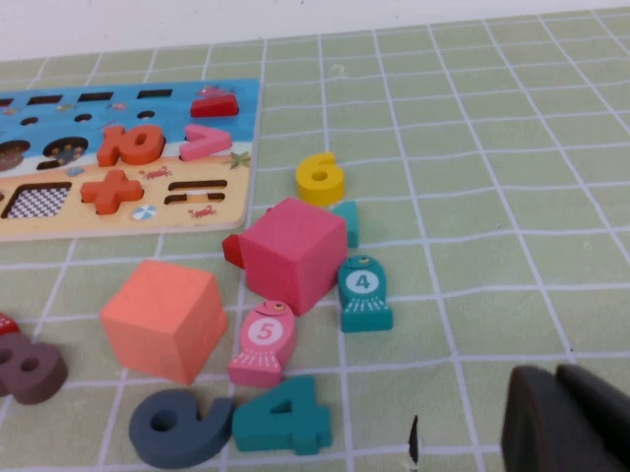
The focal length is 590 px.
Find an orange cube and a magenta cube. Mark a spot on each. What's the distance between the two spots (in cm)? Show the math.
Orange cube: pixel (164, 320), depth ≈ 24.3 cm
Magenta cube: pixel (293, 252), depth ≈ 26.6 cm
Offset in the image plane ≈ 5.9 cm
Depth offset = 26.6 - 24.3 = 2.3 cm
Distance = √(offset in the image plane² + depth offset²) = √(5.9² + 2.3²) = 6.3 cm
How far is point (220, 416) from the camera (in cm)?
23.3
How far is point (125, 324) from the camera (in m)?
0.243
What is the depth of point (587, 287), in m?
0.295
